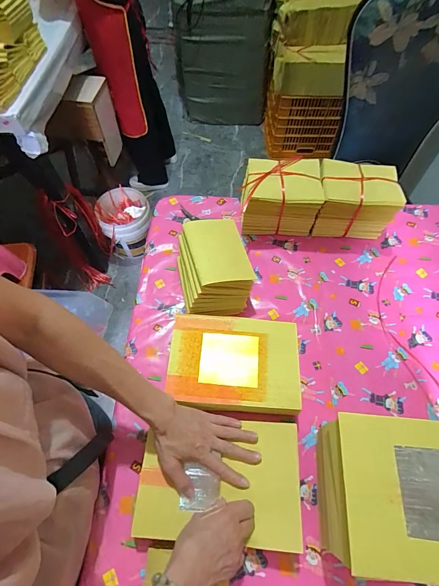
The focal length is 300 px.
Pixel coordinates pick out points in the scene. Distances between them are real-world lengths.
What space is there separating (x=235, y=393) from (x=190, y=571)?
232 millimetres

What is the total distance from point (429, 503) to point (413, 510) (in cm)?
2.1

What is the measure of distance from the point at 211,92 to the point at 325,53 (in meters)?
0.739

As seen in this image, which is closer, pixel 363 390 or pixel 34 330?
pixel 34 330

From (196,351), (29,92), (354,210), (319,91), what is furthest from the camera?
(319,91)

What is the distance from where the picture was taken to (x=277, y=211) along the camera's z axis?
2.171 ft

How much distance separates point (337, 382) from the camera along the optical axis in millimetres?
582

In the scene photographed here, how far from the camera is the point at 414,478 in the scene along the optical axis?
36.0 cm

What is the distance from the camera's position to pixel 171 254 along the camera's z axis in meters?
0.719

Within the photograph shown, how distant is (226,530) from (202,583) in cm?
5.7

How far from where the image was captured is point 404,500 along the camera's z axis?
0.350m

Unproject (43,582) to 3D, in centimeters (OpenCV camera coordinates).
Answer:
(-18.4, 30.2, 31.8)

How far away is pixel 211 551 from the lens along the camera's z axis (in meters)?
0.362

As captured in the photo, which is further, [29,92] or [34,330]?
[29,92]

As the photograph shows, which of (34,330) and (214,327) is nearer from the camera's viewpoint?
(34,330)

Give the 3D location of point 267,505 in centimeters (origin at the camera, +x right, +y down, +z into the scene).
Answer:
(7.0, 31.0, 44.6)

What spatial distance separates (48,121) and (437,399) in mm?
1588

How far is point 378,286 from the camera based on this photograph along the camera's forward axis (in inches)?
26.72

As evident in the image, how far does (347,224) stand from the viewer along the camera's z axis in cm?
68.1

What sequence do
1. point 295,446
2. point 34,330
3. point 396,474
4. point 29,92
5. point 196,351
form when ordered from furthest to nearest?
point 29,92, point 196,351, point 295,446, point 396,474, point 34,330

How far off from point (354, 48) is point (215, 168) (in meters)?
1.051

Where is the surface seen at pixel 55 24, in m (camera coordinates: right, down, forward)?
(-0.623, -1.019, 1.158)

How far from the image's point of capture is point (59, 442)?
387 mm
